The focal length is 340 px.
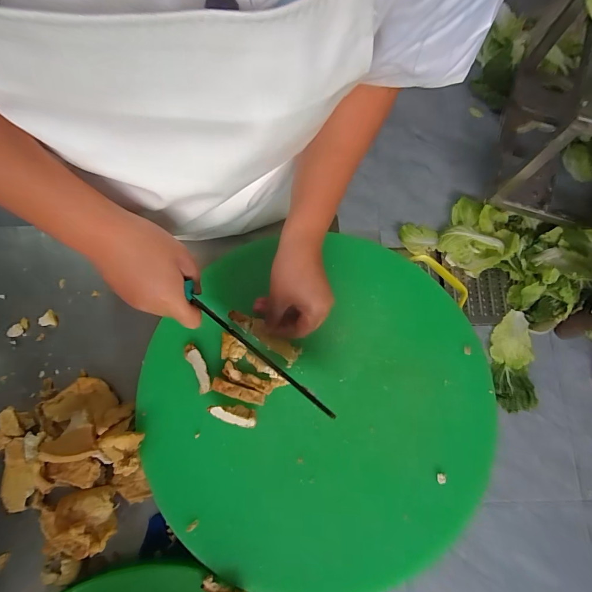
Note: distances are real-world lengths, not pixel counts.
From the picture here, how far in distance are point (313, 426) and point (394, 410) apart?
0.10 meters

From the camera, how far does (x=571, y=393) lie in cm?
128.5

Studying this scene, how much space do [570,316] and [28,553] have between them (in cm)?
163.8

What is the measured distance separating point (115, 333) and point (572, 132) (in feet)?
3.77

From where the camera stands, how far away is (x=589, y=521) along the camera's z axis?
3.466 ft

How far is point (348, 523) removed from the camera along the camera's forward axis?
1.133ft

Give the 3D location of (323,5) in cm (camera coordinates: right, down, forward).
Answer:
(1.2, -13.3, 16.7)

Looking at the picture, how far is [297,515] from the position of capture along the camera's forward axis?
1.133 ft

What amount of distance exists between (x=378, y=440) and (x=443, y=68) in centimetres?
37.1

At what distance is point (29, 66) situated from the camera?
0.17m

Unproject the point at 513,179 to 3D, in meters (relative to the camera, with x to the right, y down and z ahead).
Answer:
(0.716, -0.376, 1.165)

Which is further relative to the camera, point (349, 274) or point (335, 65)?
point (349, 274)

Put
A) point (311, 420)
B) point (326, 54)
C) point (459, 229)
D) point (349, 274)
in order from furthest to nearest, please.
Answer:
point (459, 229) > point (349, 274) > point (311, 420) > point (326, 54)

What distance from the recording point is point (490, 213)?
1.42 m

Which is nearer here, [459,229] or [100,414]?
[100,414]

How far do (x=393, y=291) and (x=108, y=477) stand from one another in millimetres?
414

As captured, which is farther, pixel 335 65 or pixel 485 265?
pixel 485 265

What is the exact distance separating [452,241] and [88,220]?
1.38 meters

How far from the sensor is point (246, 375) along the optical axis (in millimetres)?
386

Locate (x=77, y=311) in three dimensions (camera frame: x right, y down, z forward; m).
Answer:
(-0.288, 0.022, 0.444)

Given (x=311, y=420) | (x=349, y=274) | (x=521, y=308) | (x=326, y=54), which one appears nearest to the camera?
(x=326, y=54)

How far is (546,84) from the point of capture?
1377 millimetres

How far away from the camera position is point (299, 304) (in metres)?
0.36
